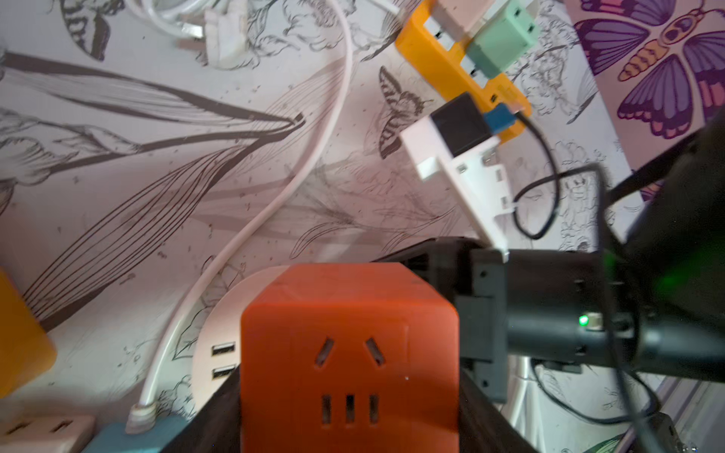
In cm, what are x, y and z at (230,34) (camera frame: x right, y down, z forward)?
(-9.2, -13.4, 19.4)

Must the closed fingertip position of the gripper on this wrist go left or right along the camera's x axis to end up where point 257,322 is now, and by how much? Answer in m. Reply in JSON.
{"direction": "left", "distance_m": 0.025}

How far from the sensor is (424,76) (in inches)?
10.71

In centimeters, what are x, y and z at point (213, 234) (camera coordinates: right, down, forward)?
(-10.0, 0.9, 18.5)

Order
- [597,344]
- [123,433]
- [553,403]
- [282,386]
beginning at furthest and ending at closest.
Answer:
[553,403] → [123,433] → [597,344] → [282,386]

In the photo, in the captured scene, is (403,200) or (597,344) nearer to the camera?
(597,344)

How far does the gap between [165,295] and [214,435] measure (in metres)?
0.142

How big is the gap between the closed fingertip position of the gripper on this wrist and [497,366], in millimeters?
75

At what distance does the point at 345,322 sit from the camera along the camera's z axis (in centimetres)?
6.7

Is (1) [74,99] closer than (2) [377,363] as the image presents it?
No

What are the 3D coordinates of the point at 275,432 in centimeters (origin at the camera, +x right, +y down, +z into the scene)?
(-2.0, 5.1, 6.6)

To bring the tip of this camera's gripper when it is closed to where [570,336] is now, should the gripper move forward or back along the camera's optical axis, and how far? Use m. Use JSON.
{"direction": "forward", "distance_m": 0.033}

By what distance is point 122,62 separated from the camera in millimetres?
180

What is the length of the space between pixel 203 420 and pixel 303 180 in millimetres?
169

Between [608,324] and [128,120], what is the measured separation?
304 millimetres

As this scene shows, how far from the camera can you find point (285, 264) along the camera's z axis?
199mm

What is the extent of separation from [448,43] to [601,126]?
12.12 inches

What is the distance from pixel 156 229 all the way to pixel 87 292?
0.050 metres

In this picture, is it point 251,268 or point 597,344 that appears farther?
point 251,268

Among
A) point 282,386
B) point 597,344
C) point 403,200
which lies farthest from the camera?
point 403,200

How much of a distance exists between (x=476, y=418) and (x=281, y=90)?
234 mm

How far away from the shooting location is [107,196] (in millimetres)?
167

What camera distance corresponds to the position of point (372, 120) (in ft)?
0.800

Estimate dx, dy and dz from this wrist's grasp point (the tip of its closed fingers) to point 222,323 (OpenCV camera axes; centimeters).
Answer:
(-8.4, 1.2, 7.1)

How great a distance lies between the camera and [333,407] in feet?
0.218

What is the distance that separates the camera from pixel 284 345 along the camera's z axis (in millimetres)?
66

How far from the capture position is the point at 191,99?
0.631 feet
